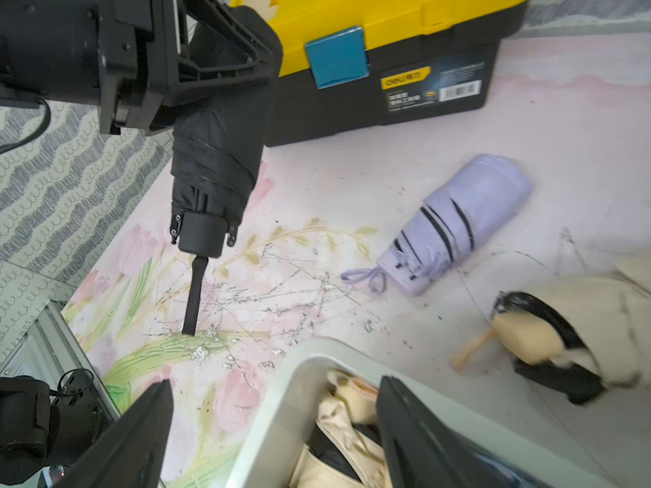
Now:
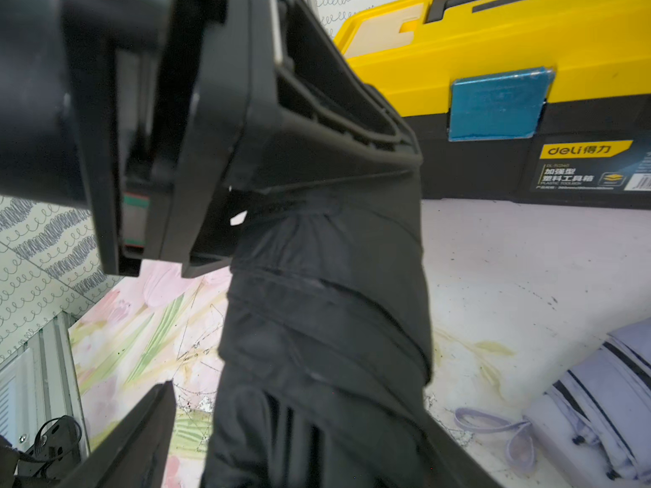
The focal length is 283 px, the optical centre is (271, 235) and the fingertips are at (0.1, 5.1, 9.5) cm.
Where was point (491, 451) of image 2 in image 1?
[362, 291]
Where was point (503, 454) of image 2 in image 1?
[367, 290]
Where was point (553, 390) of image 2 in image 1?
[391, 243]
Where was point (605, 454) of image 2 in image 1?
[409, 267]
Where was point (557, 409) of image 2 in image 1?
[391, 253]
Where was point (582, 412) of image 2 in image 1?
[401, 249]
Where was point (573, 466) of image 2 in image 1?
[396, 281]
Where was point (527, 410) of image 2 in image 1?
[378, 260]
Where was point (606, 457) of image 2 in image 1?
[409, 269]
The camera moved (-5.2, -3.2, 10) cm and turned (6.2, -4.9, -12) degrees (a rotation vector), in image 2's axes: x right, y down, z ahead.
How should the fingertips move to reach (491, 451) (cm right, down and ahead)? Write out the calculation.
In image 1: (362, 291)
Lens distortion: small
With the camera's turn undone = (362, 291) rotated by (-6.2, 4.9, 12) degrees = (375, 347)
Shift in x = 375 - 491 = -116 px
Pixels from centre = 375 - 271 = 104 px
Depth = (focal length * move right - pixels from centre * move ahead) / shift = (283 * (-5.2) - 104 * 10) / (-116) = (-1471.6 - 1040) / (-116) = -2511.6 / (-116) = 21.7 cm
Right of the camera ≈ 17.0 cm
Down from the camera ≈ 15.6 cm
Offset = (right, down, depth) - fingertips = (17.0, 15.6, 21.7) - (0.1, 5.1, 9.5) = (16.9, 10.5, 12.2) cm
If I closed now, would that point be between the fingertips? no
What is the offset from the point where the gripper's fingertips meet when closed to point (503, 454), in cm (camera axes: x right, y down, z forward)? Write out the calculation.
In image 1: (367, 290)
Lens distortion: small
With the camera's turn undone = (367, 290) rotated by (-6.2, 4.9, 12) degrees = (380, 348)
Shift in x = 380 - 503 = -123 px
Pixels from centre = 380 - 271 = 109 px
Depth = (focal length * move right - pixels from centre * move ahead) / shift = (283 * (-5.2) - 109 * 10) / (-123) = (-1471.6 - 1090) / (-123) = -2561.6 / (-123) = 20.8 cm
Right of the camera ≈ 17.1 cm
Down from the camera ≈ 15.1 cm
Offset = (right, down, depth) - fingertips = (17.1, 15.1, 20.8) - (0.1, 5.1, 9.5) = (17.0, 10.0, 11.3) cm
If I closed now, would that point be between the fingertips? no
